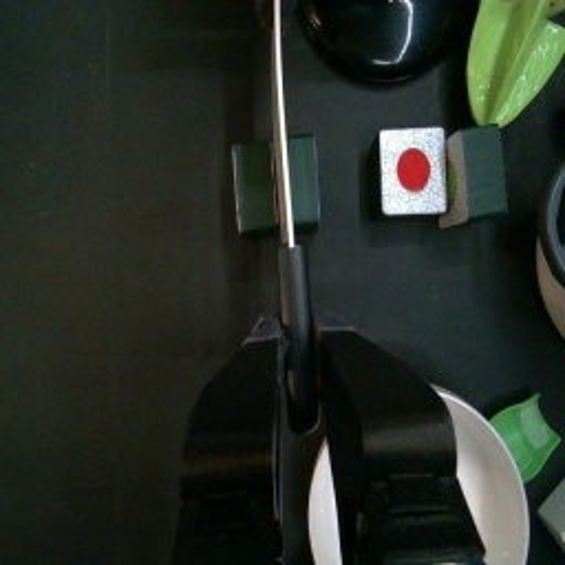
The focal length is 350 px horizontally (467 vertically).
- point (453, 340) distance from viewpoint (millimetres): 232
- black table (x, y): (133, 113)
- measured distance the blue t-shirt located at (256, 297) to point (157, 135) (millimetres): Not found.
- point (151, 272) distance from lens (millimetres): 241
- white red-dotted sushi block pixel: (413, 175)
